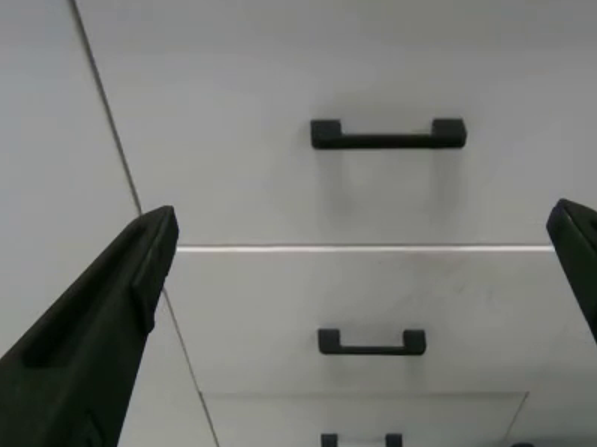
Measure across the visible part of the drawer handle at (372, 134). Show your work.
Actual size ~ 9.2 cm
Edge pixels: (311, 135), (465, 133)
Size in pixels = sqrt((465 - 311)**2 + (135 - 133)**2) = 154 px
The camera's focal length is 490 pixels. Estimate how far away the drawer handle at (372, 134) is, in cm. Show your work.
Depth = focal length * actual size / size in pixels = 490 * 9.2 / 154 = 29.3 cm
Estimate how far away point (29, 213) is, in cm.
34.0
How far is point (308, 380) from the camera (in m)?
0.477
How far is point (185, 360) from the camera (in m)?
0.455
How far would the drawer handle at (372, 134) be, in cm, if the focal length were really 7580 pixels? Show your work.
Depth = focal length * actual size / size in pixels = 7580 * 9.2 / 154 = 452.8 cm
